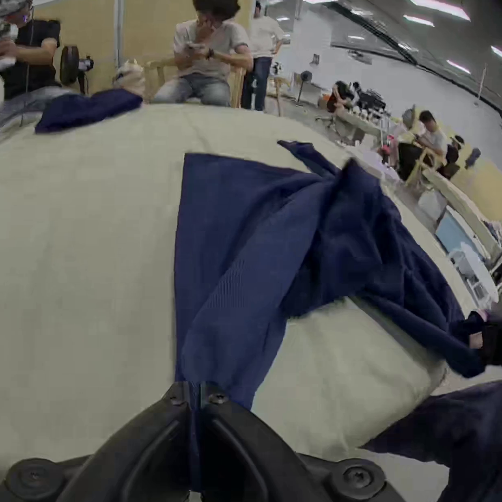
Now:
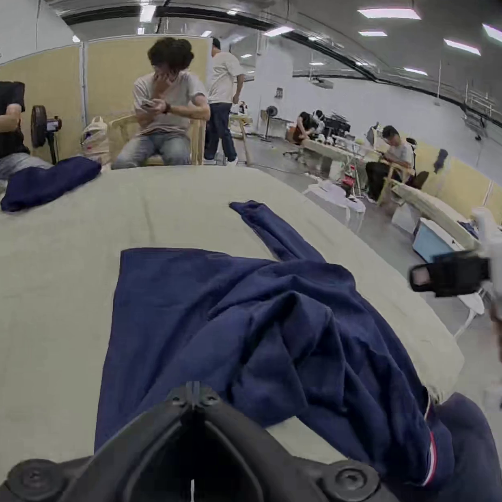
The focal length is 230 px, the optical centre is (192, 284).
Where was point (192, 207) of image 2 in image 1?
[243, 136]
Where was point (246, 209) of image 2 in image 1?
[294, 145]
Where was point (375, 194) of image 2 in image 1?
[405, 174]
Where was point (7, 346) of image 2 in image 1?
[54, 229]
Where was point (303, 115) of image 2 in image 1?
[339, 84]
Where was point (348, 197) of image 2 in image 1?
[384, 164]
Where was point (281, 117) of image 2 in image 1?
[315, 84]
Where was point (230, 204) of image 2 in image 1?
[278, 141]
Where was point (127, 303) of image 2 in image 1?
[196, 192]
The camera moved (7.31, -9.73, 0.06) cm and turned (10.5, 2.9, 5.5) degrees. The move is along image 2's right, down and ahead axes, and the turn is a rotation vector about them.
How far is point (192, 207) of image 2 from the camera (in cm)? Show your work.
Match in image 1: (243, 136)
Lens distortion: too large to triangulate
Depth by eye: about 60.7 cm
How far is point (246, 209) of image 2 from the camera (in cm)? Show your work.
Match in image 1: (294, 145)
Lens distortion: too large to triangulate
Depth by eye: about 58.6 cm
